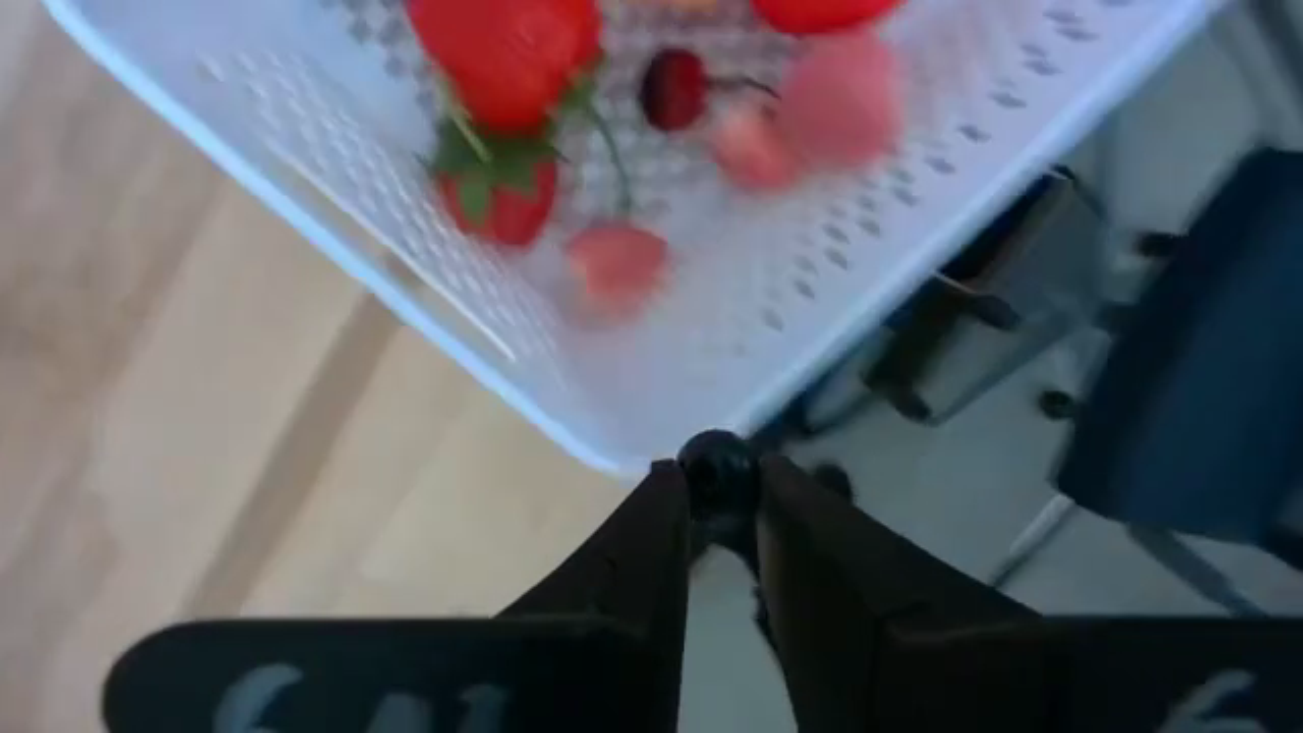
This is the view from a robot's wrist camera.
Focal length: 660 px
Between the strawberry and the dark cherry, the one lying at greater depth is the dark cherry.
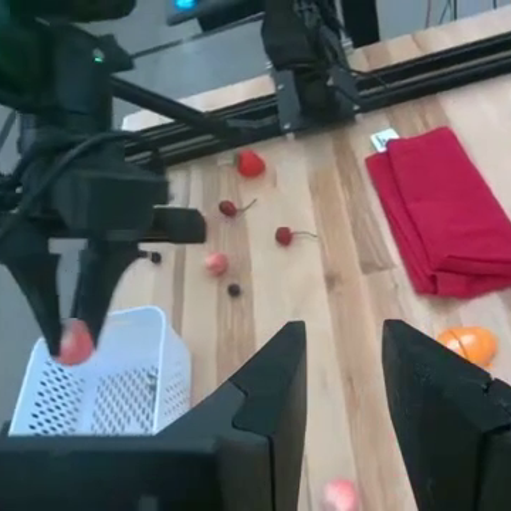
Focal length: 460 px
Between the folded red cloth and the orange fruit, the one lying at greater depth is the folded red cloth.
